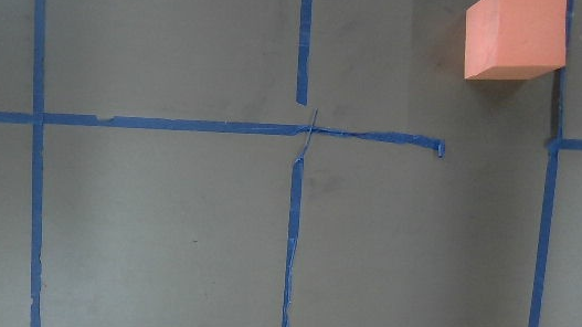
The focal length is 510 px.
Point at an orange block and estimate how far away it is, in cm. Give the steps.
Location: (517, 23)
Edge pixels: (466, 33), (564, 33)
Span in the image = 564 − 466 = 98 px
Physical span ≈ 7.8 cm
Distance = focal length × physical span / span in the image = 510 × 7.8 / 98 = 40.6 cm
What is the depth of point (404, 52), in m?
0.468
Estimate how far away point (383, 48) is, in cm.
46.7
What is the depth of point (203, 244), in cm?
48.9
